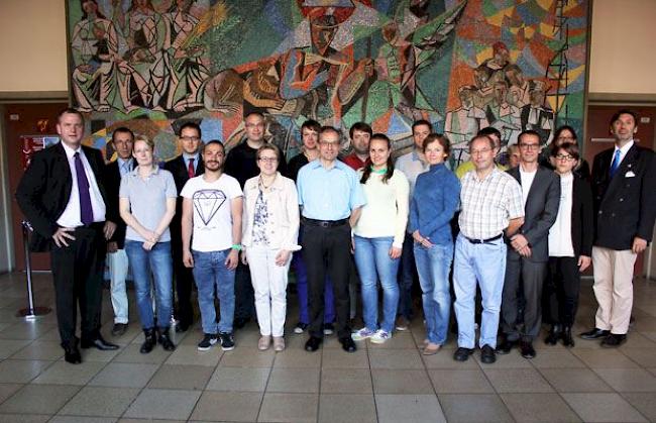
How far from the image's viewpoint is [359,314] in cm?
445

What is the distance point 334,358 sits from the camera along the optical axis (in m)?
3.42

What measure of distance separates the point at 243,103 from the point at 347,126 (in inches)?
47.0

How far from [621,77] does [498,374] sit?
13.8 ft

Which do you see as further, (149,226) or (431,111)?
(431,111)

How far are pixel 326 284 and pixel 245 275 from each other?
2.34ft

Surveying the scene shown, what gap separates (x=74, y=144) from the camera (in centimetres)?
341

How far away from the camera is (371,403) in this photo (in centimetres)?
278

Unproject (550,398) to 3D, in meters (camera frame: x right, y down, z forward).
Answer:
(1.35, 1.13, 2.85)

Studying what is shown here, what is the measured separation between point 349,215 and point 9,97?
4.64m

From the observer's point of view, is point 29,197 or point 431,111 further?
point 431,111

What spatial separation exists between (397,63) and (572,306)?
3.09 meters

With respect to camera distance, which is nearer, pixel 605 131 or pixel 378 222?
pixel 378 222

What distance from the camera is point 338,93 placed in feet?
17.2

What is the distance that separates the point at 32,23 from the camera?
18.0ft

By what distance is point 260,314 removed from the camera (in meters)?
3.59

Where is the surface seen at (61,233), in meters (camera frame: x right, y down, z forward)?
(-1.87, 0.16, 3.29)

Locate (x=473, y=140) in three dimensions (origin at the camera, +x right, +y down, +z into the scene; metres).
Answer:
(1.01, -0.49, 3.24)

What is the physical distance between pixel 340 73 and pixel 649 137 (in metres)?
3.92

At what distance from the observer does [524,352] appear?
3.46m

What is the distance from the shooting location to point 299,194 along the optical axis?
357 cm
